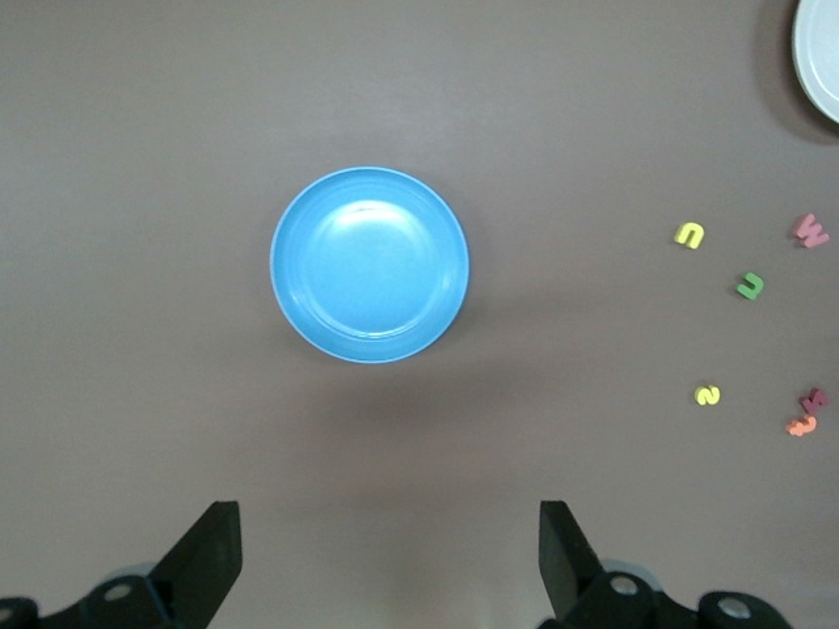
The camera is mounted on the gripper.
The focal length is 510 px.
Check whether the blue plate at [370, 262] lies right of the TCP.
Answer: No.
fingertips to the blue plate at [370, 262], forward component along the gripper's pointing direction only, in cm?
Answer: Around 36.9cm.
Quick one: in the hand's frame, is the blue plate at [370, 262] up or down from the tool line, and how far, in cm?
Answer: Up 9.0cm.
